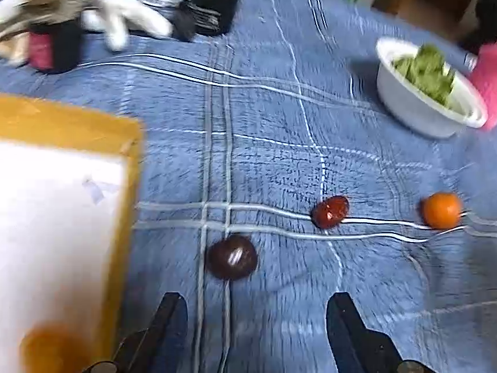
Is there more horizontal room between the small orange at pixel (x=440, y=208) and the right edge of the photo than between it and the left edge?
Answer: no
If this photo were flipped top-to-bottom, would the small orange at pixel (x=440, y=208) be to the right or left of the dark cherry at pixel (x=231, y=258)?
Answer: right
